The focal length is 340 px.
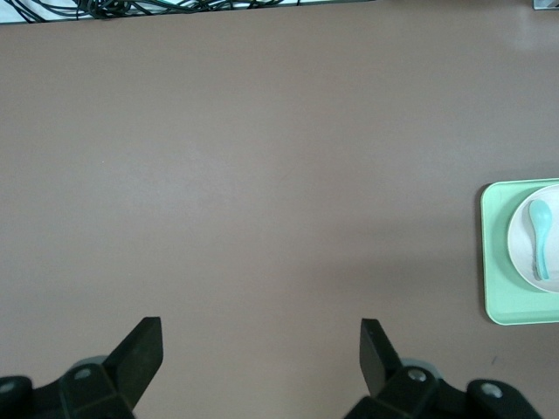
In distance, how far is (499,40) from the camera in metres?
0.620

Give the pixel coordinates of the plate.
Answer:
(522, 253)

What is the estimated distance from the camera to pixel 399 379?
104mm

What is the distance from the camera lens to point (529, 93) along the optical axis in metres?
0.622

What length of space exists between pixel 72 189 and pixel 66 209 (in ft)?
0.125

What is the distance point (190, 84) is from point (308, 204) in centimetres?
31.3

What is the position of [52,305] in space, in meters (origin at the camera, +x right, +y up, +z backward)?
(-0.436, -0.176, -0.637)

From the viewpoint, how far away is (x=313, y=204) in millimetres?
629

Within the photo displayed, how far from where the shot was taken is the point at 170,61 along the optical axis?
0.626 m

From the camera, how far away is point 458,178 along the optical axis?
0.626 m

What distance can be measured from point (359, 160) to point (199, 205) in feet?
1.012

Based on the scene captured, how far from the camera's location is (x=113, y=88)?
0.628 metres

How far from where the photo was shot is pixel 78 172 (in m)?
0.632

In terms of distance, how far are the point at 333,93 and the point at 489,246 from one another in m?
0.406

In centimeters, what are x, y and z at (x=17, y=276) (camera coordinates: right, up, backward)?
(-50.2, -12.0, -63.6)
